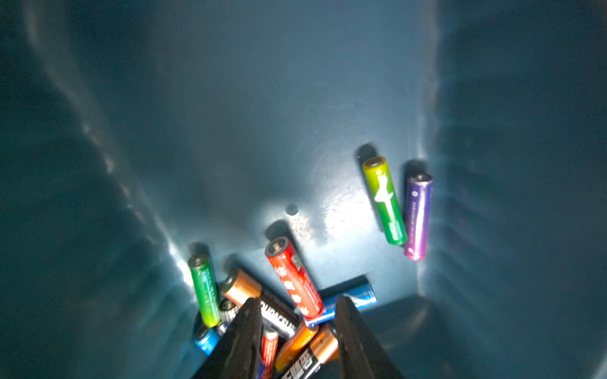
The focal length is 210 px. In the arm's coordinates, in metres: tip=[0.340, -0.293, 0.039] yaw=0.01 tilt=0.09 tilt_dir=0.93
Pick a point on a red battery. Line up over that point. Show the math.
Red battery: at (281, 253)
Going straight down, the gripper lands at: (299, 281)
Offset right in the image ≈ -0.009 m
Offset up in the image ≈ 0.016 m
Image right, in the arm's axes = (cos(yaw), sin(yaw)) = (cos(0.01), sin(0.01)) = (1.000, 0.010)
Image up, in the arm's axes = (-sin(yaw), cos(yaw)) = (-0.010, 1.000)
Move = offset right × image right + offset up × image up = -0.009 × (1.000, 0.010) + 0.016 × (-0.010, 1.000) = (-0.009, 0.016) m
New position = tip + move = (0.340, -0.293) + (-0.009, 0.016) = (0.331, -0.277) m
Length of the move = √((-0.009)² + 0.016²) = 0.018 m
Lined up already (within 0.02 m)? 0.018 < 0.02, so yes
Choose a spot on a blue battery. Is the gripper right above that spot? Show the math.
Blue battery: at (361, 294)
Going straight down, the gripper lands at: (299, 281)
Offset right in the image ≈ 0.036 m
Offset up in the image ≈ -0.018 m
Image right, in the arm's axes = (cos(yaw), sin(yaw)) = (cos(0.01), sin(0.01)) = (1.000, 0.010)
Image up, in the arm's axes = (-sin(yaw), cos(yaw)) = (-0.010, 1.000)
Move = offset right × image right + offset up × image up = 0.036 × (1.000, 0.010) + (-0.018) × (-0.010, 1.000) = (0.036, -0.018) m
New position = tip + move = (0.340, -0.293) + (0.036, -0.018) = (0.376, -0.311) m
Length of the move = √(0.036² + (-0.018)²) = 0.040 m
Lined up (within 0.02 m)? 0.040 ≥ 0.02, so no
